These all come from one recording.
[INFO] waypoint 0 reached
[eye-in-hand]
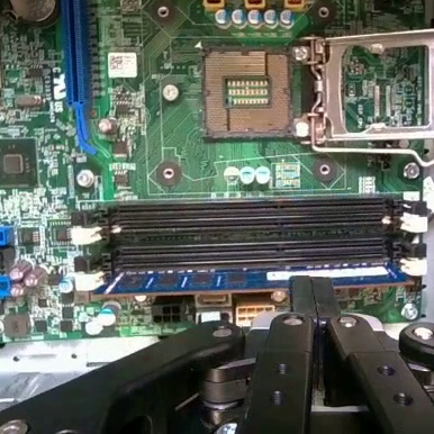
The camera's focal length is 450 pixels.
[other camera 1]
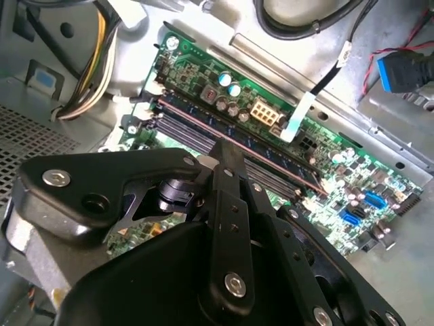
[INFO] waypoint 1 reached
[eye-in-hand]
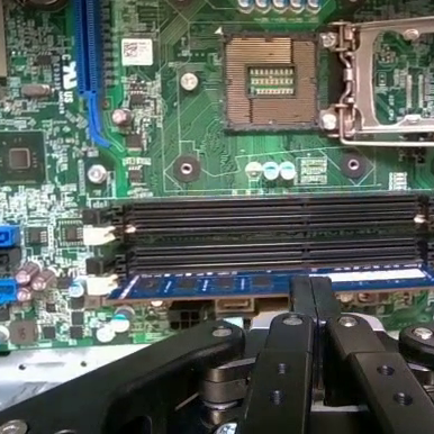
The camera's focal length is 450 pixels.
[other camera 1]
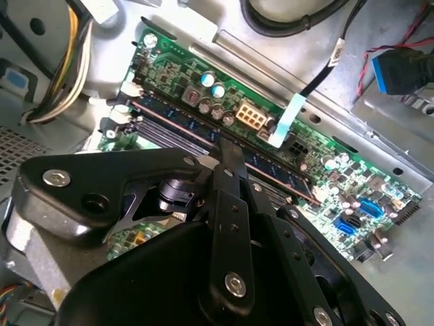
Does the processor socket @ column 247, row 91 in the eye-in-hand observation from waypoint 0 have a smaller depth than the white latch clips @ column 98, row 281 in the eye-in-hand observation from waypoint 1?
No

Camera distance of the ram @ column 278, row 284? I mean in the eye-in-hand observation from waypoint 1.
18.6 centimeters

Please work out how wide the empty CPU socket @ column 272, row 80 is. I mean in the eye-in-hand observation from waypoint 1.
4.0 centimeters

